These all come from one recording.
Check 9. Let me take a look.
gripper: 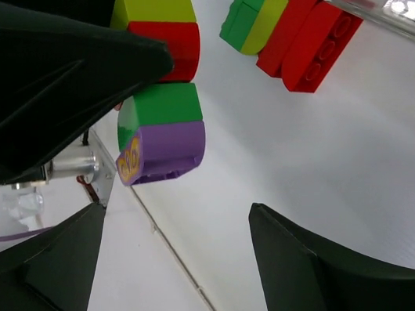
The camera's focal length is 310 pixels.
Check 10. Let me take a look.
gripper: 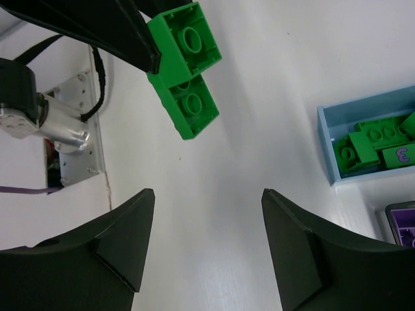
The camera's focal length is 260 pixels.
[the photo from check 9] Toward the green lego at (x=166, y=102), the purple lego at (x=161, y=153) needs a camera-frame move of 0.1 inches to the right, 0.9 inches up and 0.1 inches forward.
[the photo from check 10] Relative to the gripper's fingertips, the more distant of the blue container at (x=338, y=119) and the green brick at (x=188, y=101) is the blue container.
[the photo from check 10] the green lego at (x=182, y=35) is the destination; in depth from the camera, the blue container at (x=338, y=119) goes closer
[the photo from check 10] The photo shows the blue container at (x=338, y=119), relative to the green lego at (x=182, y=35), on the right.
